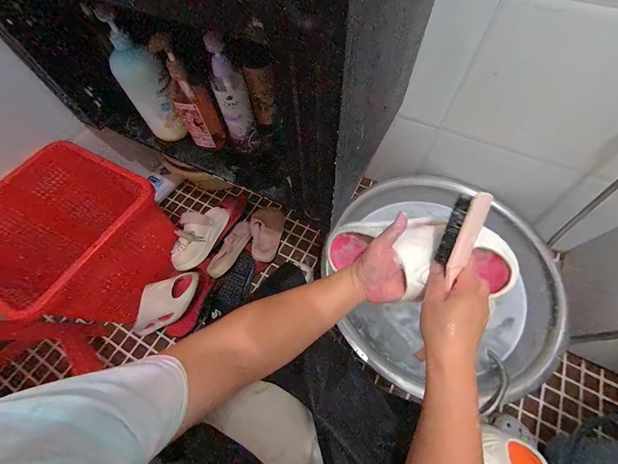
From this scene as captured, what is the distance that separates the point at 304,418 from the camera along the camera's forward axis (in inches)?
14.16

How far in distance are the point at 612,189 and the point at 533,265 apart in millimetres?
228

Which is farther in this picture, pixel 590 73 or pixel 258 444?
pixel 590 73

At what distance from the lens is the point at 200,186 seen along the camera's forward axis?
995mm

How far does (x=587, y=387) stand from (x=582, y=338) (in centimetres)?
16.4

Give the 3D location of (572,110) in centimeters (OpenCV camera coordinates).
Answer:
(55.5, -25.6, 55.9)

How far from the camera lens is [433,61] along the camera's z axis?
598 millimetres

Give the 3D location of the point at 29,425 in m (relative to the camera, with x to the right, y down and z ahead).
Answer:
(-0.168, 0.116, 0.159)

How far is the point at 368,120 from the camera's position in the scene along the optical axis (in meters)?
0.750

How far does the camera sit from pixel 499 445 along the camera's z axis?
519mm

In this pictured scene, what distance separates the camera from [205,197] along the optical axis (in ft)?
3.359

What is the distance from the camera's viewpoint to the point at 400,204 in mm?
859

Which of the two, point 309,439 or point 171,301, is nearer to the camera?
point 309,439

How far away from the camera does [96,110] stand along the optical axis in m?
0.489

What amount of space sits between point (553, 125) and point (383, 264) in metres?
0.590

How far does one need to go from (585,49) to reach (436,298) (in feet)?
1.859

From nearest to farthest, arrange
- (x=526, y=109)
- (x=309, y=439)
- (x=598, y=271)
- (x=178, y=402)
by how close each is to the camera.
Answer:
(x=178, y=402) < (x=309, y=439) < (x=526, y=109) < (x=598, y=271)

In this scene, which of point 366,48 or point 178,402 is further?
point 366,48

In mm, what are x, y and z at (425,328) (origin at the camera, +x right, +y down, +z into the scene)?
(136, 113, 311)

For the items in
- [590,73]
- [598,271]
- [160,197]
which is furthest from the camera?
[160,197]

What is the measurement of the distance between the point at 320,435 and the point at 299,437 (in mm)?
32

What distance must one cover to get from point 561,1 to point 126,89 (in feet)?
2.603

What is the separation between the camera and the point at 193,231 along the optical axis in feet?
2.578
